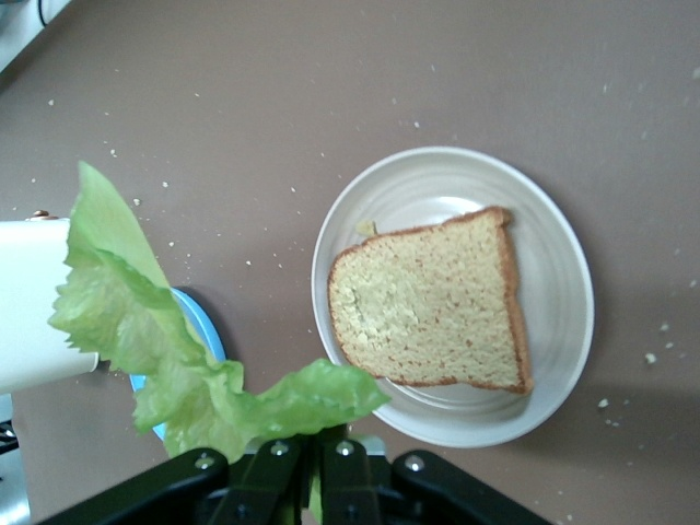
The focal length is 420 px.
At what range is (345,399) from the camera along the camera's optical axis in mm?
130

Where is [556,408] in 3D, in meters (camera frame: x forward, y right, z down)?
(0.264, 0.127, 0.090)

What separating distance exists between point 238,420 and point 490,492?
0.245 feet

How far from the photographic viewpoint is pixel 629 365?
9.38 inches

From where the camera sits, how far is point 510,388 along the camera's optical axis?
0.845ft

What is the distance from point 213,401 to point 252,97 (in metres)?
0.325

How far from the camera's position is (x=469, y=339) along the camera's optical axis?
27.0 cm

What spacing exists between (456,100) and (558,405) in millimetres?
200

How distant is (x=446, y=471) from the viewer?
0.347 ft

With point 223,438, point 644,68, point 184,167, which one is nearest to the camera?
point 223,438

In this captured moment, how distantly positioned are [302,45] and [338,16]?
0.041m

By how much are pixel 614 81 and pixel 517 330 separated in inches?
5.84

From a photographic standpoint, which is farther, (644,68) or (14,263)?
(14,263)

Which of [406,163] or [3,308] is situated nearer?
[406,163]

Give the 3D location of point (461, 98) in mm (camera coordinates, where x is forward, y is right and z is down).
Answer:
(279, 71, -110)

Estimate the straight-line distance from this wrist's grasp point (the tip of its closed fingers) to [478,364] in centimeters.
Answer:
13.8

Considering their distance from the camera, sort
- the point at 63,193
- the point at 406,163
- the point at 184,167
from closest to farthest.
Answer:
the point at 406,163, the point at 184,167, the point at 63,193

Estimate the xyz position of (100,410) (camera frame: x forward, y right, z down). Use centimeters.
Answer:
(67.2, -40.6, 23.4)

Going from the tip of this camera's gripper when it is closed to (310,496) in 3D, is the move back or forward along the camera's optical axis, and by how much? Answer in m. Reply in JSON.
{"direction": "back", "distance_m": 0.033}

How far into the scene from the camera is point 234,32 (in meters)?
0.398

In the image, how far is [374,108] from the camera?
12.53 inches

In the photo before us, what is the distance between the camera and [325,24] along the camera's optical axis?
0.336 metres

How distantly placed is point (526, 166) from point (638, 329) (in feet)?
0.370

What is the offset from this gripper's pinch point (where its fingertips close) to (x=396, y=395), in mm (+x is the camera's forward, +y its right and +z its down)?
(149, 43, 37)

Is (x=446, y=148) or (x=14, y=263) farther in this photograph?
(x=14, y=263)

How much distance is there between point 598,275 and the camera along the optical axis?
0.243 metres

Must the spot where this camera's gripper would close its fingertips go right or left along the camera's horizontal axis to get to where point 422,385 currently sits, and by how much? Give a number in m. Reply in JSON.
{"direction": "right", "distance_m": 0.059}
